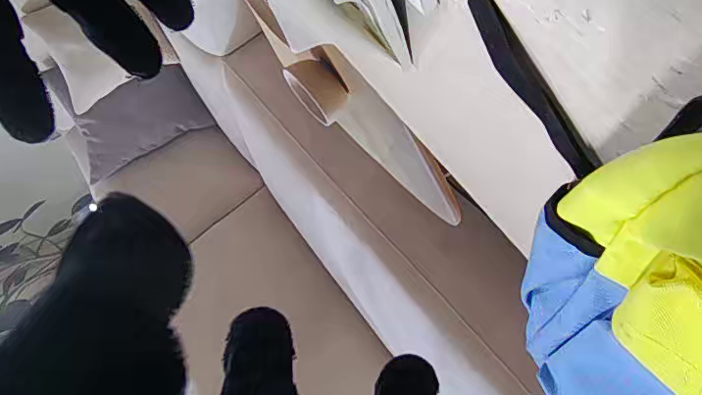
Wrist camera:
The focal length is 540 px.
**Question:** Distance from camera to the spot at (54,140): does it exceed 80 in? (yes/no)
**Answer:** no

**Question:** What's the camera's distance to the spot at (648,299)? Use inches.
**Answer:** 7

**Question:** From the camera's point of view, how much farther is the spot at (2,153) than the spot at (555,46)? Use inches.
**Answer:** 23

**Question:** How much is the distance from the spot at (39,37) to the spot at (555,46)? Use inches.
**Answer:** 35

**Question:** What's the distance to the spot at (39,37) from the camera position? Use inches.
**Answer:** 35

